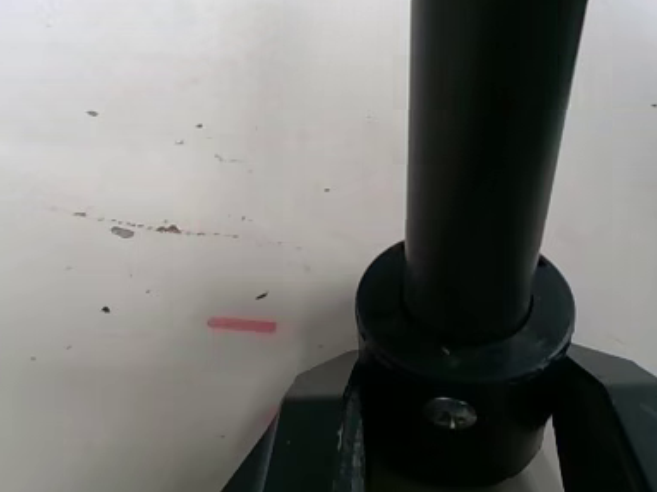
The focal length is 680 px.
Find the depth of the surface at 95,143. In meters, please. Format: JSON
Answer:
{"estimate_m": 0.154}
Is the surface at 556,480 at a shallower depth than the surface at 522,247? Format: JSON
Answer:
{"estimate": false}
Find the distance between the surface at 474,398 and the camera. In meters, please. Format: JSON
Answer:
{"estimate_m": 0.077}
is the surface at 120,110 nearer to camera compared to the surface at 131,364
Format: JSON
Answer:
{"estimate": false}
Distance, the surface at 522,247 to the surface at 131,364 in meters? Format: JSON
Answer:
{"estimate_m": 0.069}
Distance of the surface at 537,462 from the lens in meters? Format: JSON
Answer:
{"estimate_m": 0.096}
